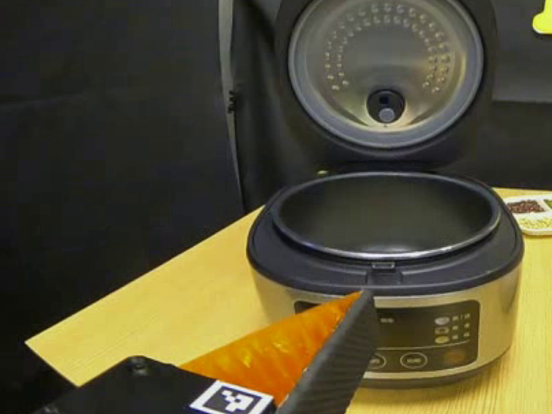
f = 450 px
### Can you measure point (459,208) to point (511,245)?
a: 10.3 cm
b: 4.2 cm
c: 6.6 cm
a: 10.3 cm

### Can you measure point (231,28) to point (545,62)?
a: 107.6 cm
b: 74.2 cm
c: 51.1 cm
b: 74.2 cm

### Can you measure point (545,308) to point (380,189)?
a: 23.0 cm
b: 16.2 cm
a: 23.0 cm

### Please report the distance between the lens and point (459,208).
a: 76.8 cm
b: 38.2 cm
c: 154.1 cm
b: 38.2 cm

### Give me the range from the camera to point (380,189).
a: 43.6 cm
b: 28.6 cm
a: 43.6 cm

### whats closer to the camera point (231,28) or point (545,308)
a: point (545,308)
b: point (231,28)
a: point (545,308)

